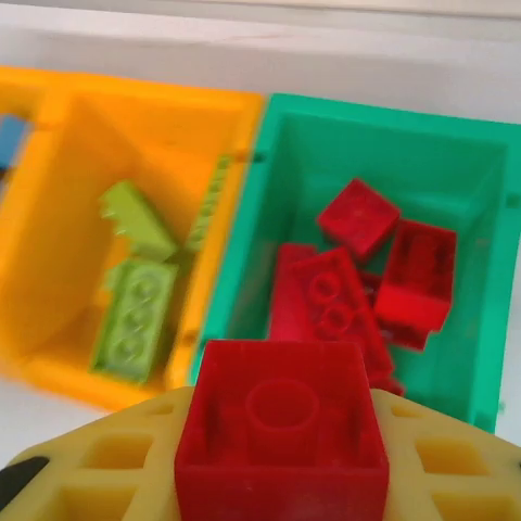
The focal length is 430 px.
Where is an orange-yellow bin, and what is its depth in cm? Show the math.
Location: (102, 130)
Endpoints: (60, 392), (97, 76)
Span in the image = √((97 − 60)² + (392 − 76)²) = 318 px
Actual span ≈ 17.8 cm
Distance = focal length × actual span ÷ span in the image = 430 × 17.8 ÷ 318 = 24.1 cm
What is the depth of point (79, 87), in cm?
23.4
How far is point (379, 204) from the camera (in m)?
0.222
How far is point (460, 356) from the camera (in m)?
0.186
